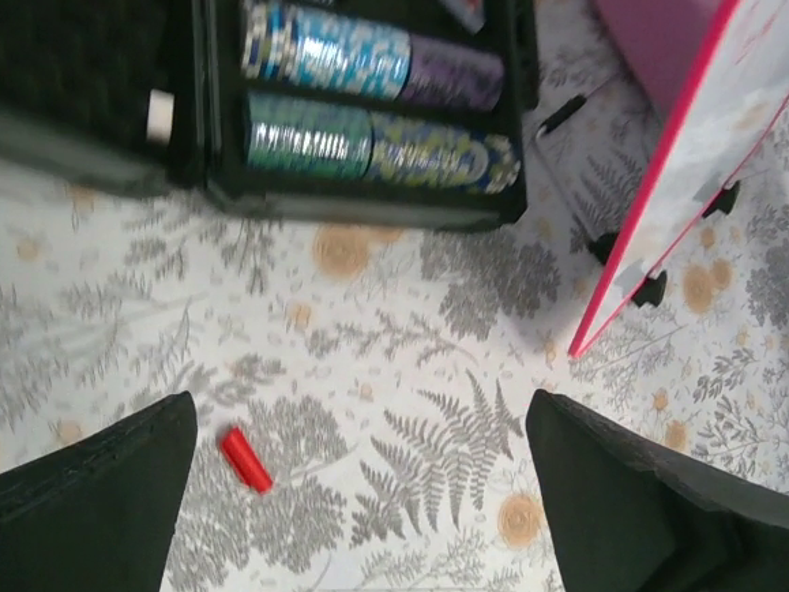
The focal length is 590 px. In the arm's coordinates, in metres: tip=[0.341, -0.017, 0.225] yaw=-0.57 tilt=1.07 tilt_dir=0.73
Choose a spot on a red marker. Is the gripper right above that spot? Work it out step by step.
Red marker: pixel (235, 444)
Where the gripper would land: (206, 408)
Offset right in the image ≈ 0.016 m
Offset up in the image ≈ -0.021 m
Image right, in the arm's axes = (cos(yaw), sin(yaw)) = (cos(-0.57), sin(-0.57)) = (0.842, -0.540)
Image up, in the arm's axes = (-sin(yaw), cos(yaw)) = (0.540, 0.842)
Move = offset right · image right + offset up · image up = 0.016 · (0.842, -0.540) + (-0.021) · (0.540, 0.842) = (0.002, -0.026) m
New position = tip + move = (0.341, -0.017) + (0.002, -0.026) = (0.343, -0.043) m
Length of the move = √(0.002² + (-0.026)²) = 0.026 m
Lined up (within 0.02 m)? 0.026 ≥ 0.02, so no
